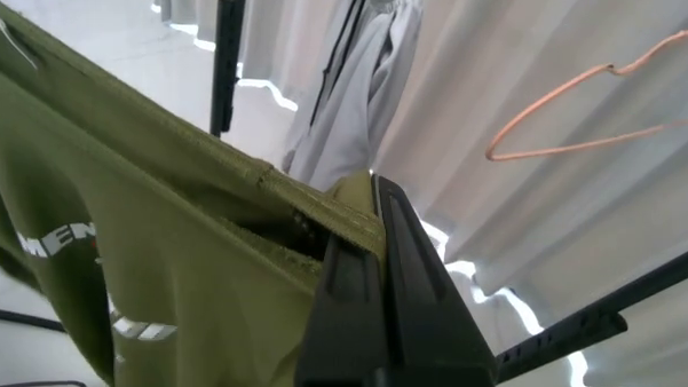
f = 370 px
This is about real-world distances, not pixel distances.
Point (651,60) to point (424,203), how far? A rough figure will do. 78 cm.
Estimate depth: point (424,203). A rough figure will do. 140 cm.
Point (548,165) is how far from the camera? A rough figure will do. 102 cm.
